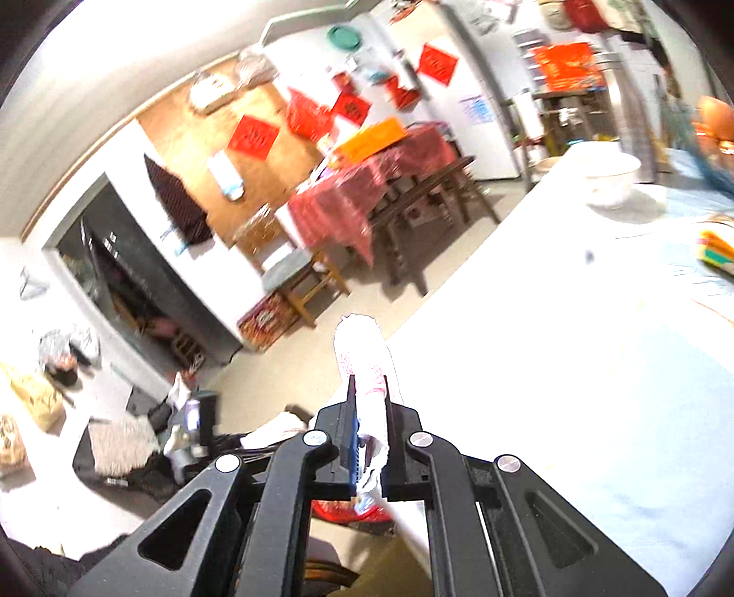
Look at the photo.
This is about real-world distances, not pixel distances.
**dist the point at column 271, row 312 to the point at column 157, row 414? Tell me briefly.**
Straight line: 116.7 cm.

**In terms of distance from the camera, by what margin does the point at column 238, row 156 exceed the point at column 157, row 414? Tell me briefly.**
63.5 cm farther.

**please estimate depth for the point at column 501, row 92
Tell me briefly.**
Roughly 170.7 cm from the viewpoint.

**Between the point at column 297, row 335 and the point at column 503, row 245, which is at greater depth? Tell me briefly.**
It would be the point at column 297, row 335.

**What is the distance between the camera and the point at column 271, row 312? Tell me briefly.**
About 208.5 cm from the camera.

